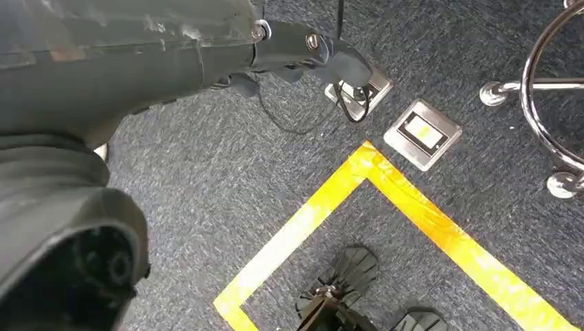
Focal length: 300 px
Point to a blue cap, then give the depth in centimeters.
not found
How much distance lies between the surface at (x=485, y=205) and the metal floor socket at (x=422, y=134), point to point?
18.6cm
